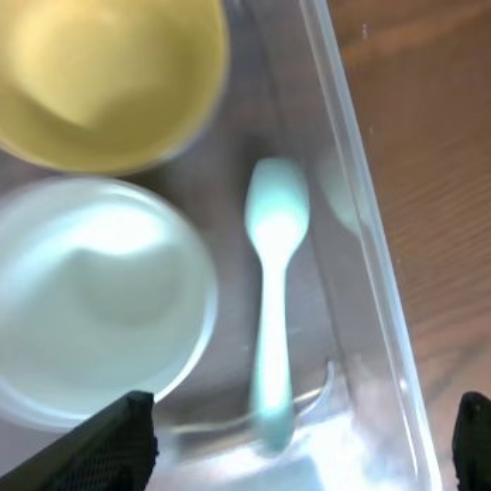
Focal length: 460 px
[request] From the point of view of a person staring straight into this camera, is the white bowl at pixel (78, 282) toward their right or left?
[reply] right
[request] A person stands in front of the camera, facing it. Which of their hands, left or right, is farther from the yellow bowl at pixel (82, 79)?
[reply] left
